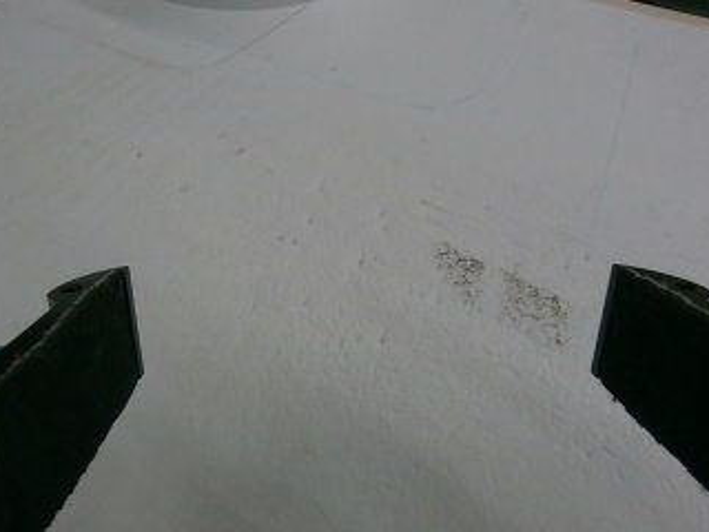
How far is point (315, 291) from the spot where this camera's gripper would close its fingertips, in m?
0.055

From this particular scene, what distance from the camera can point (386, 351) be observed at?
15.4cm

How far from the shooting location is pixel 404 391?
14.6cm

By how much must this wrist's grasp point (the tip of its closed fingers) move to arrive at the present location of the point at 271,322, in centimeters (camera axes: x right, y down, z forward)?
(-2.7, 1.2, 4.4)

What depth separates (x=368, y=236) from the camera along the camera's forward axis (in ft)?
0.607

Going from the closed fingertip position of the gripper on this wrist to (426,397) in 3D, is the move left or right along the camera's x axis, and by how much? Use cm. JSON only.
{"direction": "right", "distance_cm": 2.2}

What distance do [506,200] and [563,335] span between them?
0.065 m

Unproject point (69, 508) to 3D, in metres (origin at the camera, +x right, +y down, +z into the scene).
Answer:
(-0.072, 0.061, 0.115)

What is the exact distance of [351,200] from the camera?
19.7 centimetres

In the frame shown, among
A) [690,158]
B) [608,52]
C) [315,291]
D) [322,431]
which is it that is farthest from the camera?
[608,52]

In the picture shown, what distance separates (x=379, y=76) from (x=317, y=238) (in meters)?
0.125

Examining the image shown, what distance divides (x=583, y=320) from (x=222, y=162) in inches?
6.00

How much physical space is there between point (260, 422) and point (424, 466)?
47mm

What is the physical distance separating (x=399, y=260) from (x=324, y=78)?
12.8 cm

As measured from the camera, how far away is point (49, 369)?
0.061 meters

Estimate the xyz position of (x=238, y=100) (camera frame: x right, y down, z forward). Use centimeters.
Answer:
(-5.8, -8.2, 23.5)

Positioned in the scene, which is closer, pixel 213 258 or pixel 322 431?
pixel 322 431

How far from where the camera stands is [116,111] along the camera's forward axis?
221mm

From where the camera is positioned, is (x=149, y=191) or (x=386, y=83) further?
(x=386, y=83)

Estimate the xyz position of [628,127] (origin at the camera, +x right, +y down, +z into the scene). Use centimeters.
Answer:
(13.4, -6.9, 24.9)

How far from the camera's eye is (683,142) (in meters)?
0.244

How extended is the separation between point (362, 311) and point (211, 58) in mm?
181

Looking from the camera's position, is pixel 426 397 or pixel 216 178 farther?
pixel 216 178

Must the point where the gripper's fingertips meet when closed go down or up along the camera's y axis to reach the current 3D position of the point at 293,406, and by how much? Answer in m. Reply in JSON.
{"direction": "down", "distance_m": 0.035}

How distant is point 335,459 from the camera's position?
131 mm

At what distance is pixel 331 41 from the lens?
0.283 meters

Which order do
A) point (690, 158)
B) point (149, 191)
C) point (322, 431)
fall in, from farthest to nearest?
point (690, 158) → point (149, 191) → point (322, 431)
